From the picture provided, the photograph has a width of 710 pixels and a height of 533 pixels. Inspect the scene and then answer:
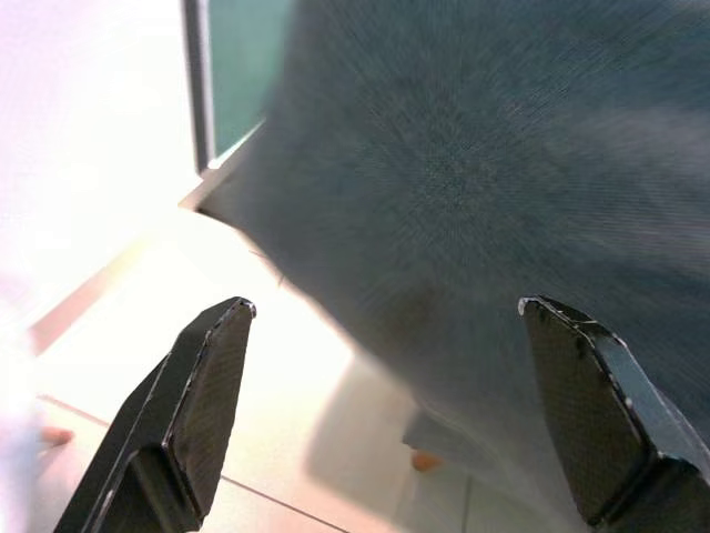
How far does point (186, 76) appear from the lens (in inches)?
34.72

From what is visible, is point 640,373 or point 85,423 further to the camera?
point 85,423

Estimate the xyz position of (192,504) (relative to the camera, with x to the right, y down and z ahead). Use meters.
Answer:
(-0.027, 0.039, 0.074)

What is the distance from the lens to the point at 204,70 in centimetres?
90.6

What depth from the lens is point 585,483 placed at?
0.261ft

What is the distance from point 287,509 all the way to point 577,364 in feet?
2.679

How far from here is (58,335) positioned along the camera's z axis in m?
0.821

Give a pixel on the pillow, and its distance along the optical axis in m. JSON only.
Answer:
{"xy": [466, 189], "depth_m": 0.125}

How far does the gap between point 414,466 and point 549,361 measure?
2.763ft

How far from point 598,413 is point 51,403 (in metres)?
0.997

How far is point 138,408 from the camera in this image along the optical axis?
7.0cm

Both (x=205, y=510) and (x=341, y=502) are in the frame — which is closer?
(x=205, y=510)

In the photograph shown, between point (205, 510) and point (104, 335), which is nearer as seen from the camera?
point (205, 510)

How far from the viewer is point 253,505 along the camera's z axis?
77.1 centimetres

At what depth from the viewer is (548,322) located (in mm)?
97

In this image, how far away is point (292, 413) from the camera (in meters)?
0.867

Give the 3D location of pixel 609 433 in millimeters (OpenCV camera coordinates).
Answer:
(42, 28, 74)

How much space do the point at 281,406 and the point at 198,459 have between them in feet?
2.758
